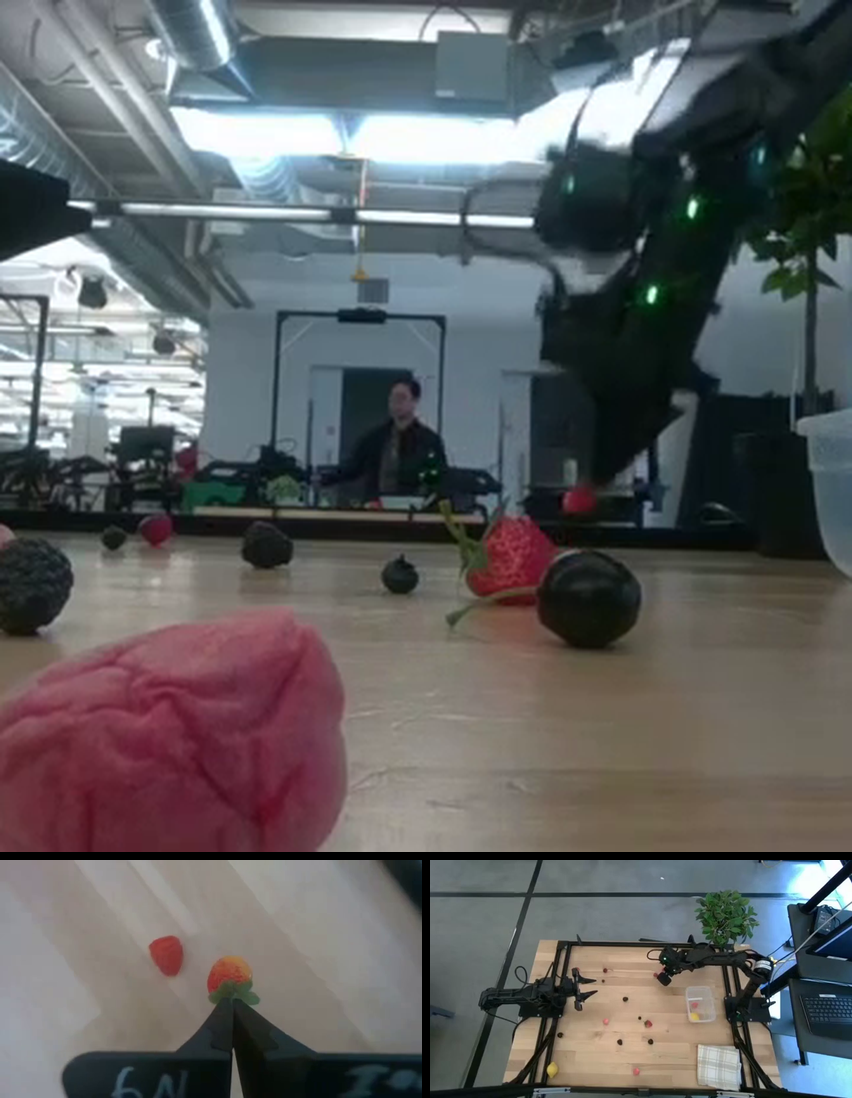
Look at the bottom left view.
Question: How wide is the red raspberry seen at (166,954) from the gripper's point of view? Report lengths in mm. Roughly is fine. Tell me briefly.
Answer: Best guess: 21 mm.

